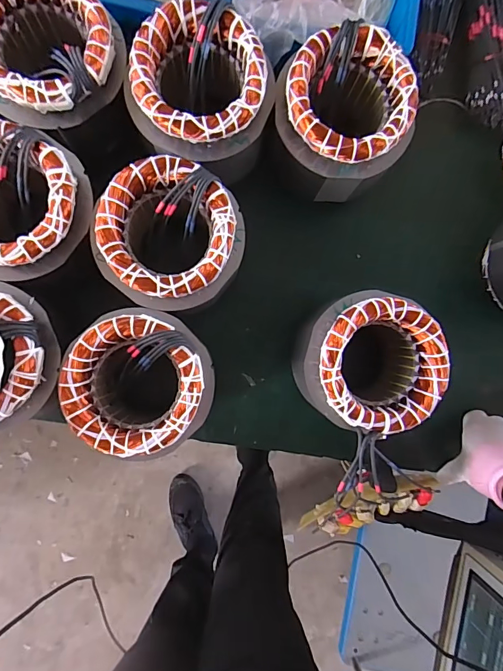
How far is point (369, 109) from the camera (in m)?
0.384
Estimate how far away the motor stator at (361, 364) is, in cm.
45.0
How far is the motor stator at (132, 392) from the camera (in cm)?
44.4
